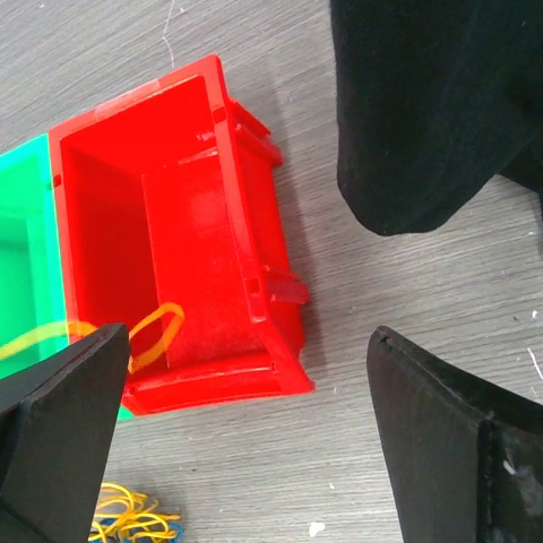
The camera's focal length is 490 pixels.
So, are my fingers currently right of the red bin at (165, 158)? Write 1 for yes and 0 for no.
1

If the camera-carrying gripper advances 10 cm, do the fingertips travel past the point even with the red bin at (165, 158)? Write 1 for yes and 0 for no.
0

